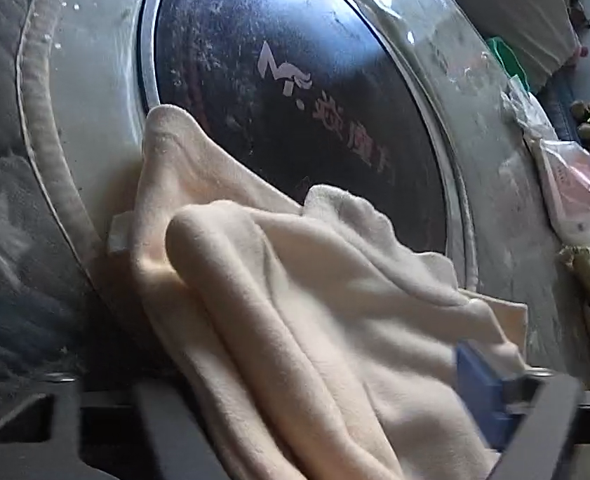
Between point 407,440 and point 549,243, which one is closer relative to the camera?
point 407,440

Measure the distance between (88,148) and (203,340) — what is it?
76mm

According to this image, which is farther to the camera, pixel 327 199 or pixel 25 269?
pixel 327 199

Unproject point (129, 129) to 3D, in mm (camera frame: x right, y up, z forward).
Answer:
(-56, 36, 167)

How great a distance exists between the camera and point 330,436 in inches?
4.44

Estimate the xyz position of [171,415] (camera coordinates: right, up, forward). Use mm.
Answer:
(-22, -31, 87)

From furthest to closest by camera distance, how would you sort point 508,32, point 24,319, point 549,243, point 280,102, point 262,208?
1. point 508,32
2. point 549,243
3. point 280,102
4. point 262,208
5. point 24,319

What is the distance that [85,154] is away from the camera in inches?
5.93

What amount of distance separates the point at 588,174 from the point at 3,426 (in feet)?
2.015

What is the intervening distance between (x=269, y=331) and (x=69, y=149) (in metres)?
0.085

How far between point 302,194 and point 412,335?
7.7cm

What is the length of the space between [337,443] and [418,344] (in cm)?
8.3

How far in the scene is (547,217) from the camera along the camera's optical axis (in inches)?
21.49

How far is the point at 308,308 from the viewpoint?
171mm

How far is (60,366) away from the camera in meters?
0.125

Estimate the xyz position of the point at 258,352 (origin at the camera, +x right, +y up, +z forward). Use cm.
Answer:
(-0.8, -2.5, 11.3)

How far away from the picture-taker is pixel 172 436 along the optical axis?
0.080m

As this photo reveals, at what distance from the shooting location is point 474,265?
340 mm

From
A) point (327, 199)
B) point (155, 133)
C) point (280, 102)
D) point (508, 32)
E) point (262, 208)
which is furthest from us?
point (508, 32)

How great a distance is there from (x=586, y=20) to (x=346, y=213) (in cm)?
265.6

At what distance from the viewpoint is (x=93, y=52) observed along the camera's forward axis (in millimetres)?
162

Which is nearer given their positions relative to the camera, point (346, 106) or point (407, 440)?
point (407, 440)

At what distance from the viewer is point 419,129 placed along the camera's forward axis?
348mm
